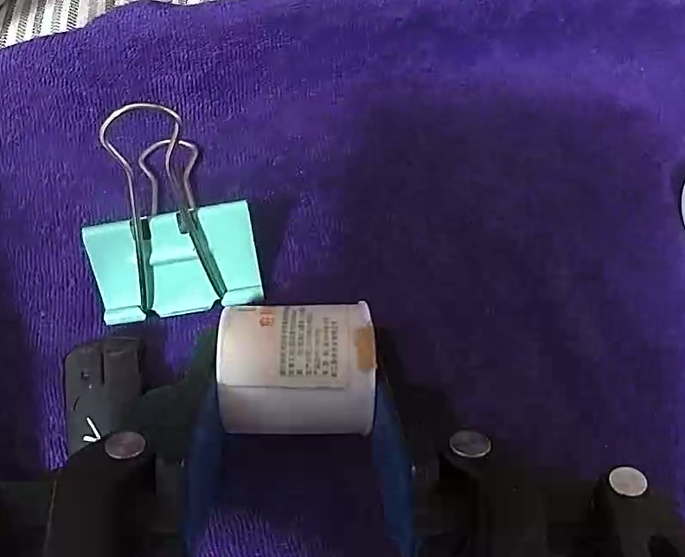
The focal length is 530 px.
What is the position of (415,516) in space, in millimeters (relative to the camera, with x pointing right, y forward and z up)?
(11, 74, -36)

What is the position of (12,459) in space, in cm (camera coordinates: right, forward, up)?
(-7.9, 10.7, -4.8)

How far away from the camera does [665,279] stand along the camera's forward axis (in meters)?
0.147

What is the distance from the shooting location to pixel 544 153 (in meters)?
0.159

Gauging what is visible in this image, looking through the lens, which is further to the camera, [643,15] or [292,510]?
[643,15]

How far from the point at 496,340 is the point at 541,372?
16 millimetres

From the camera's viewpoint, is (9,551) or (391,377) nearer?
(9,551)

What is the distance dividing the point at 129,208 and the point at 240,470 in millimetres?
77

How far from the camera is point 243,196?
144mm

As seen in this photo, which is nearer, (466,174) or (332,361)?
(332,361)

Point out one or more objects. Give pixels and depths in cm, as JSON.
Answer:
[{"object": "small white jar", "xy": [295, 370], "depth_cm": 10.3}]

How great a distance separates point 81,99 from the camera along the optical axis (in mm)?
129

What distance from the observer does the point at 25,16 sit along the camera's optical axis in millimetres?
174

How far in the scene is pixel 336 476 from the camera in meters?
0.121

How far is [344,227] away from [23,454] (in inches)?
4.11

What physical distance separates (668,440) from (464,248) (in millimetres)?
85

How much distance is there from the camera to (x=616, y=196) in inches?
6.13

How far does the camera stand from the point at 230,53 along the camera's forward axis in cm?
13.6
